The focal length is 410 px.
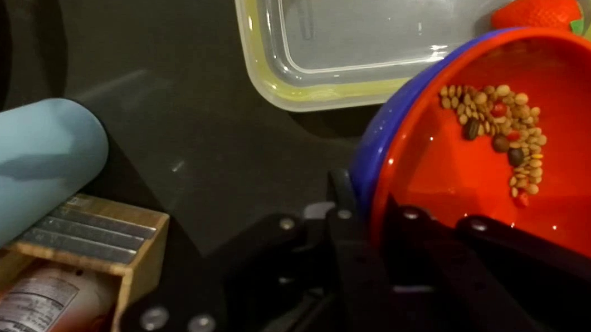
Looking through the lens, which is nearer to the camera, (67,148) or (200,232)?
(67,148)

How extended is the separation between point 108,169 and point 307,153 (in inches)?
6.51

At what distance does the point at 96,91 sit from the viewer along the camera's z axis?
31.4 centimetres

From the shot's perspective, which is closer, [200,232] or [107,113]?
[107,113]

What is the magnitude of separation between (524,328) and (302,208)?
0.27 m

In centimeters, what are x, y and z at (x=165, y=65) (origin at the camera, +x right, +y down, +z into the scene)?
(-9.9, -7.6, 30.6)

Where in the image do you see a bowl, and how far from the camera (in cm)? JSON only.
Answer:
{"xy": [460, 161], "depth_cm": 20.4}

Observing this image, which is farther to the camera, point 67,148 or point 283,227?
point 67,148

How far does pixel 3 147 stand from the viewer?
0.738 ft

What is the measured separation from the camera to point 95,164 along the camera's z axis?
31.2 cm

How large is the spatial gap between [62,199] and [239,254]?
0.23 metres

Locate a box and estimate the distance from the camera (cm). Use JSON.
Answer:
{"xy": [89, 228], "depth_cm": 29.1}

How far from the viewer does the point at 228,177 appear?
1.099 feet

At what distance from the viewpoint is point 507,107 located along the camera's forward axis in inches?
7.85

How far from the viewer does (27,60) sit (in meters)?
0.31

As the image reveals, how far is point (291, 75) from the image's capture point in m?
0.30

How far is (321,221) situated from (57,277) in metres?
0.23

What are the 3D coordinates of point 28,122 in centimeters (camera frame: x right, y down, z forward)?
(-17.1, -2.8, 25.7)

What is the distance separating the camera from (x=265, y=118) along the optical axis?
0.32m
